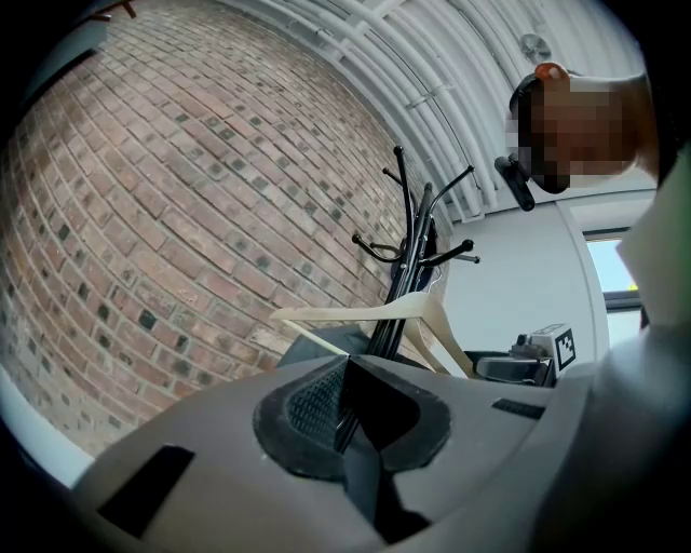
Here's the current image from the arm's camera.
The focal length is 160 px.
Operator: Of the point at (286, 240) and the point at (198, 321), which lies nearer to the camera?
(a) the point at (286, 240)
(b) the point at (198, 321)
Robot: (b) the point at (198, 321)
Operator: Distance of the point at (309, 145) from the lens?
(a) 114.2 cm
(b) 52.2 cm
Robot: (b) 52.2 cm
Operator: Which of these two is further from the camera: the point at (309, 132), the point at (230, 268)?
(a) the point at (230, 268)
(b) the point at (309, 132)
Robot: (b) the point at (309, 132)
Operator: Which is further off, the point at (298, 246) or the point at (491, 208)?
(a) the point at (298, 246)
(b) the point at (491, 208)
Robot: (b) the point at (491, 208)
